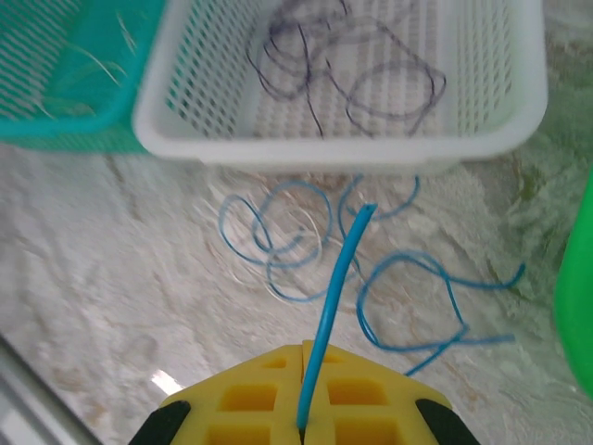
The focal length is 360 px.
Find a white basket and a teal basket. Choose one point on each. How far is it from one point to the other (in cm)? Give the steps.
White basket: pixel (343, 148), depth ≈ 21.1 cm
Teal basket: pixel (65, 134), depth ≈ 28.0 cm
Difference across the image ≈ 20.9 cm
Depth difference = 28.0 − 21.1 = 6.9 cm
Straight-line distance = √(difference across the image² + depth difference²) = √(20.9² + 6.9²) = 22.0 cm
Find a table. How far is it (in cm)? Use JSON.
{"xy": [111, 278], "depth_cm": 34.5}
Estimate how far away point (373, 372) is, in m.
0.073
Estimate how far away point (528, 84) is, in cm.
19.7
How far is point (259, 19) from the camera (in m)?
0.391
